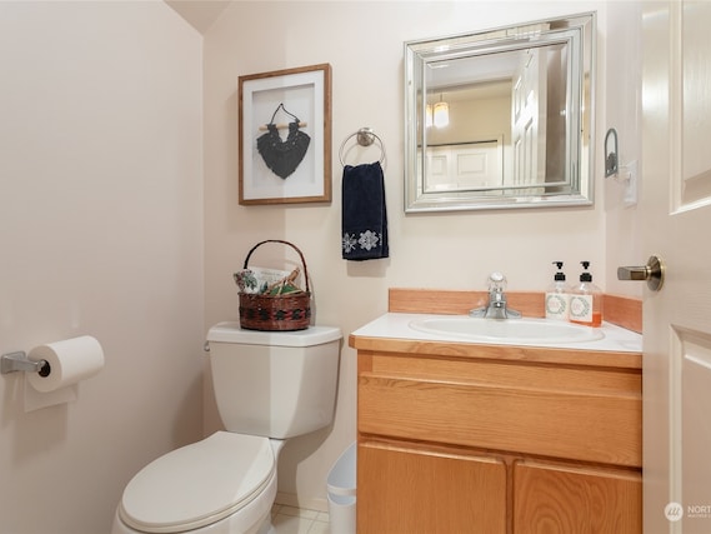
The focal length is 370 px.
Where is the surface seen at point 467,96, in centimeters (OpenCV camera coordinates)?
(39, -59, 129)

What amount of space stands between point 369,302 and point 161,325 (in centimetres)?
79

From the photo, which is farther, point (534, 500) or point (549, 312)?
point (549, 312)

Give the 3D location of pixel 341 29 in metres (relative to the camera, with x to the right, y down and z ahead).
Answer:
(-0.05, -0.91, 1.43)

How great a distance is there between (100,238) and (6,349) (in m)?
0.39

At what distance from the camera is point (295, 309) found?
4.30 feet

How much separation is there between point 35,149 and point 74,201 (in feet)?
0.52

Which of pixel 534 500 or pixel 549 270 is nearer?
pixel 534 500

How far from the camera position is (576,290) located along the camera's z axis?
1.12 m

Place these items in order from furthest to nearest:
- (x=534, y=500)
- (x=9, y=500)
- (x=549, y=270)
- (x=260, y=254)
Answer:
(x=260, y=254)
(x=549, y=270)
(x=9, y=500)
(x=534, y=500)

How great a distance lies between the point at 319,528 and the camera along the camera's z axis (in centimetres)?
139

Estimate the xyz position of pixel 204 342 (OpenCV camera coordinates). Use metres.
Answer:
(-0.66, 0.33, 1.62)

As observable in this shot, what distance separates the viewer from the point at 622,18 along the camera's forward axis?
107 cm

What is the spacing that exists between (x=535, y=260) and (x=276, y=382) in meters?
0.96

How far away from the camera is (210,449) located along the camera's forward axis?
1157 millimetres

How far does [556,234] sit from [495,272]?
228mm

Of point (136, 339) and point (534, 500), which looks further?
point (136, 339)

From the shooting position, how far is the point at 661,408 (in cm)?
63

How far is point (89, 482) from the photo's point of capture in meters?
1.13

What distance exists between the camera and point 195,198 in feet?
5.17

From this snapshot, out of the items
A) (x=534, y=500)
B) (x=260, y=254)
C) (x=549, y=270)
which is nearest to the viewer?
(x=534, y=500)

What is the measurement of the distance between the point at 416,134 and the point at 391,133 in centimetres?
10

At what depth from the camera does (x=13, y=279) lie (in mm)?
936
